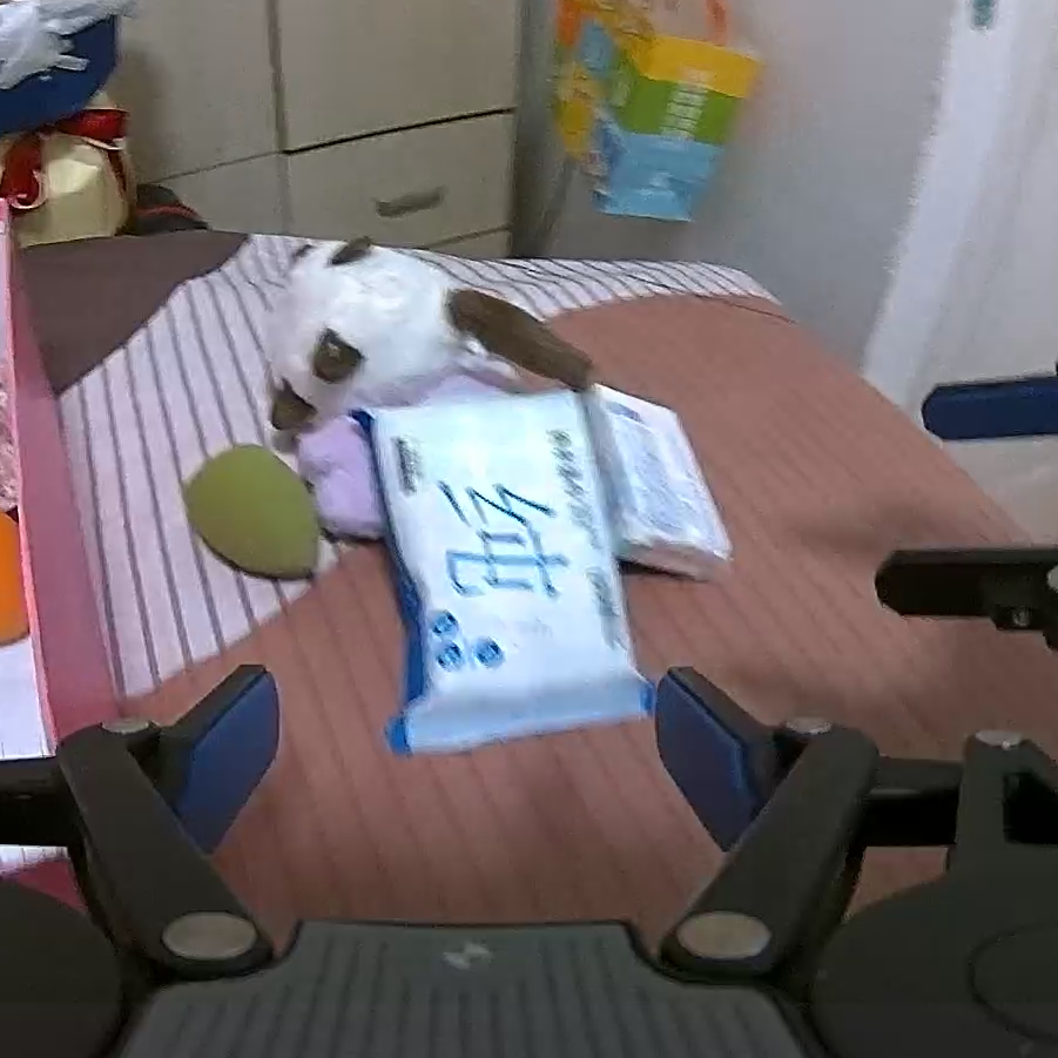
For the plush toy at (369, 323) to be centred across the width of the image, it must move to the right.
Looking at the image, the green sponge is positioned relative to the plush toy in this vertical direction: down.
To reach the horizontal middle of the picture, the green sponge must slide right.
